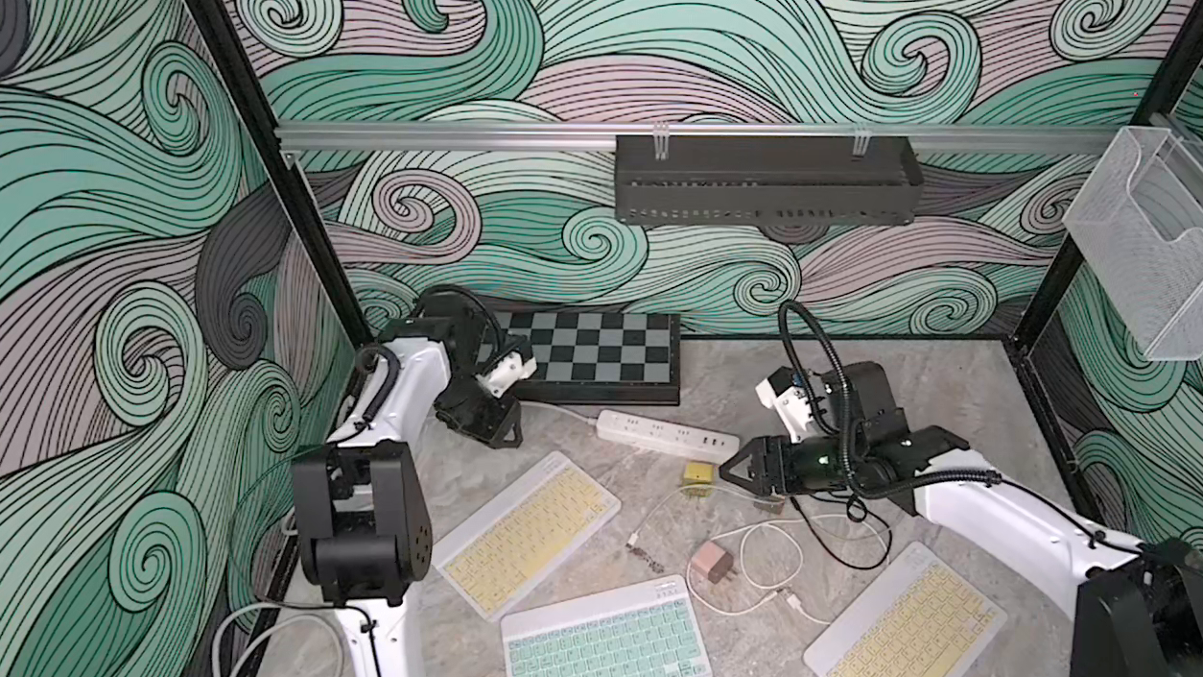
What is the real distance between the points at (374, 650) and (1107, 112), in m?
1.12
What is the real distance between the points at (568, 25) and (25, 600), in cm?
82.6
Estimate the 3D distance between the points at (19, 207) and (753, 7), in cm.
78.6
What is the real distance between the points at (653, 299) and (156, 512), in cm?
75.8
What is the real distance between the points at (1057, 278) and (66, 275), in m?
1.31
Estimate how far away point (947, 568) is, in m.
0.95
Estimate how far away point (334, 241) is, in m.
1.13
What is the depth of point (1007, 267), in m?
1.17
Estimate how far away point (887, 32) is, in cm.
88.4
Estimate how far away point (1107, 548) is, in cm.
49.3
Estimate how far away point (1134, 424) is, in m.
1.01
